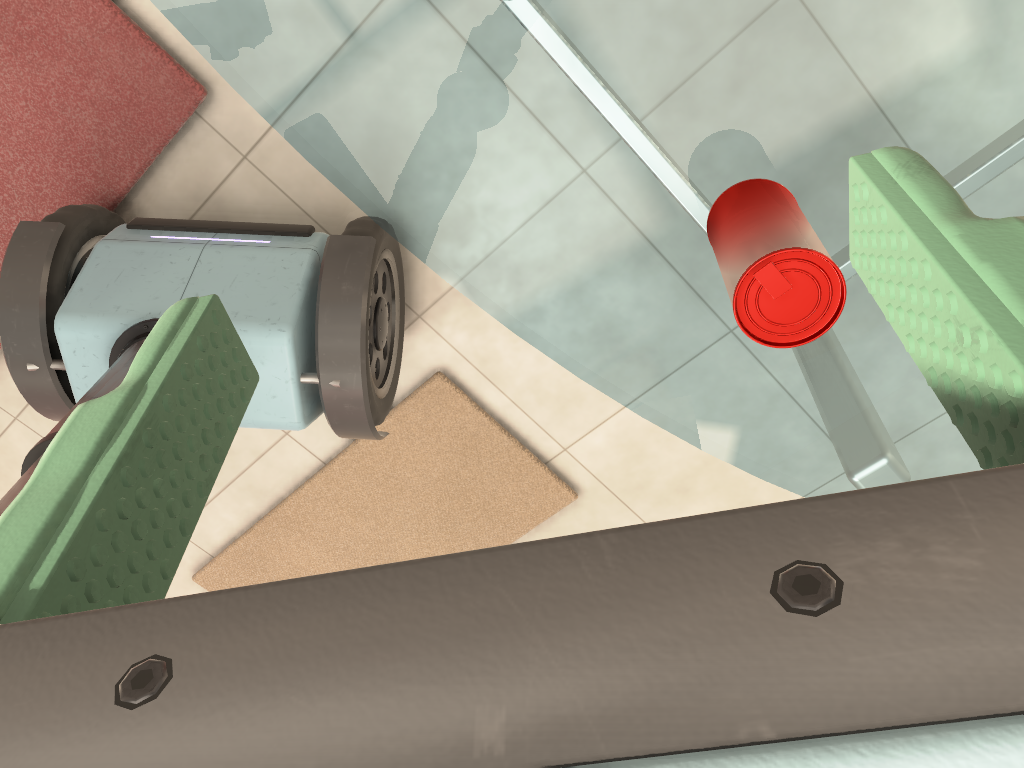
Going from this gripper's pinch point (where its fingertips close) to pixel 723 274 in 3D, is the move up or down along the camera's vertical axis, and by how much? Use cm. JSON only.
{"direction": "up", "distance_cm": 5.8}

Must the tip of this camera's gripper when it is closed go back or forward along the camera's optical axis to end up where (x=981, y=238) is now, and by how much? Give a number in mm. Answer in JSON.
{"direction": "back", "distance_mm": 44}

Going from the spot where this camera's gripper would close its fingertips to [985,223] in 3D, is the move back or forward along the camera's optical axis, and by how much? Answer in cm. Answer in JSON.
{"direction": "back", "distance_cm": 4.1}

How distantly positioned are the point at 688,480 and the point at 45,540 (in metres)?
1.66

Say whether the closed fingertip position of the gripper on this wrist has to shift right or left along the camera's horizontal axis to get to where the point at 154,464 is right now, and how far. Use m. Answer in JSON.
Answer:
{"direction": "left", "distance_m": 0.056}

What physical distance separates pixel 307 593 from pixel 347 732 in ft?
0.05

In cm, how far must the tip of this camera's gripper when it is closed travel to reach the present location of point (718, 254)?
49.4

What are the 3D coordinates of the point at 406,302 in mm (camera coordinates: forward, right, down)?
(1538, -192, -148)

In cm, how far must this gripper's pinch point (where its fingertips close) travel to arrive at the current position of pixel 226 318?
5.6

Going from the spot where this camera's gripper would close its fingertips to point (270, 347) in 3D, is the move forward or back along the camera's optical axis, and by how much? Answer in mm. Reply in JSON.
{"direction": "forward", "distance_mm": 1022}

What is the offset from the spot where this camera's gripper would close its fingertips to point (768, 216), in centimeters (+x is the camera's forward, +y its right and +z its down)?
(43.2, 17.4, -9.6)

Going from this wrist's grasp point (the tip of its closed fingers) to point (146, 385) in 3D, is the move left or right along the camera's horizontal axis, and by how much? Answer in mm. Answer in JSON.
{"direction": "left", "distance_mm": 60}

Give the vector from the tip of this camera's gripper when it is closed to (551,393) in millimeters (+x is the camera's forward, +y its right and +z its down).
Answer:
(1467, 73, 37)

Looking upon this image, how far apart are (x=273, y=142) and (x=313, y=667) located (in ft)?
4.76

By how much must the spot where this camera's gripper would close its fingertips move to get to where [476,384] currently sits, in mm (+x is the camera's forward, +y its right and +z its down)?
(1468, -71, 20)

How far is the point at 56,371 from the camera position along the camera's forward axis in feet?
4.16

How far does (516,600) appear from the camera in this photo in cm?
6.4

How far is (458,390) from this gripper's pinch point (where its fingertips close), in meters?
1.46

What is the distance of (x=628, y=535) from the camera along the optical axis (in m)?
0.07

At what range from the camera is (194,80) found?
1.33 metres
